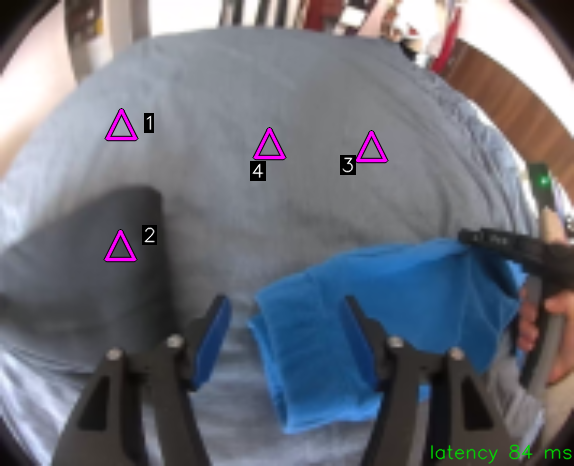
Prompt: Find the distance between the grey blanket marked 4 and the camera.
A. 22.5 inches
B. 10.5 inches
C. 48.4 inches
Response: B. 10.5 inches

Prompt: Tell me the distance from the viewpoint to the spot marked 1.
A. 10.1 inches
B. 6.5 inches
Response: A. 10.1 inches

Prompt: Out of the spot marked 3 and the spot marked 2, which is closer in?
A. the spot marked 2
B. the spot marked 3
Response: A. the spot marked 2

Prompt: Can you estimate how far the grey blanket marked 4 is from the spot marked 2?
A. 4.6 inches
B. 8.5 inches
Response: B. 8.5 inches

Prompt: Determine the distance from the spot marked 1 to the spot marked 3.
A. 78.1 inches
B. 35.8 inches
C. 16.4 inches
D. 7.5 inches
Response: C. 16.4 inches

